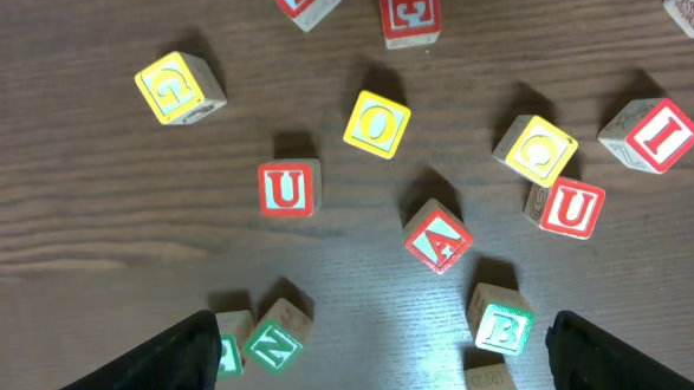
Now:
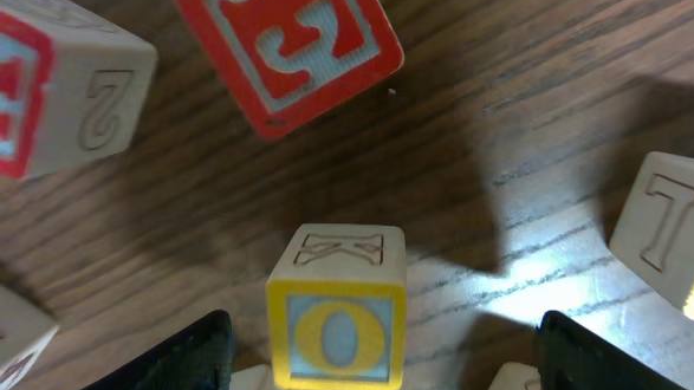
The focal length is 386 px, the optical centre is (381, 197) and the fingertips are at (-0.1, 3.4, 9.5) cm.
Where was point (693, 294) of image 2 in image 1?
[509, 154]
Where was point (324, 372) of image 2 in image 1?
[365, 140]
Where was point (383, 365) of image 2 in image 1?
[389, 144]
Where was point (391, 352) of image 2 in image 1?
[395, 139]
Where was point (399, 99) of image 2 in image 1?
[428, 55]
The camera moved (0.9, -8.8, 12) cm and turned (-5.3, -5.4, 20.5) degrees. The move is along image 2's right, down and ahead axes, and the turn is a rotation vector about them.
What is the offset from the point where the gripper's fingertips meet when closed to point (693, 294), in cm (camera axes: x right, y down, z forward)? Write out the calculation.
Match in image 1: (509, 154)
Lens distortion: small
Without the rotation = (509, 154) rotated by (5.3, 5.4, -20.5) degrees = (522, 64)
Parallax in y = 64 - 294 = -230 px
Pixels from centre = 64 - 197 = -133 px
Depth = (focal length · move down - pixels from centre · move ahead) / parallax = (386 · (-8.8) - (-133) · 12) / (-230) = (-3396.8 - (-1596)) / (-230) = -1800.8 / (-230) = 7.8 cm
Right of the camera = (x - centre x) · depth / focal length = (693 - 381) · 7.8 / 386 = 6.3 cm
Down from the camera = (y - centre y) · depth / focal length = (294 - 197) · 7.8 / 386 = 2.0 cm
Offset = (right, down, depth) - fingertips = (6.3, 2.0, 7.8) - (-0.1, 3.4, 9.5) = (6.4, -1.4, -1.7) cm
Between the fingers? no
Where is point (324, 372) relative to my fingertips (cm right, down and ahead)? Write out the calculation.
Match in image 1: (365, 140)
Lens distortion: small
Without the rotation = (365, 140) rotated by (5.3, 5.4, -20.5) degrees = (375, 107)
Parallax in y = 107 - 372 = -265 px
Pixels from centre = 107 - 197 = -90 px
Depth = (focal length · move down - pixels from centre · move ahead) / parallax = (386 · (-8.8) - (-90) · 12) / (-265) = (-3396.8 - (-1080)) / (-265) = -2316.8 / (-265) = 8.7 cm
Right of the camera = (x - centre x) · depth / focal length = (324 - 381) · 8.7 / 386 = -1.3 cm
Down from the camera = (y - centre y) · depth / focal length = (372 - 197) · 8.7 / 386 = 3.9 cm
Offset = (right, down, depth) - fingertips = (-1.3, 3.9, 8.7) - (-0.1, 3.4, 9.5) = (-1.2, 0.5, -0.8) cm
Between the fingers? yes
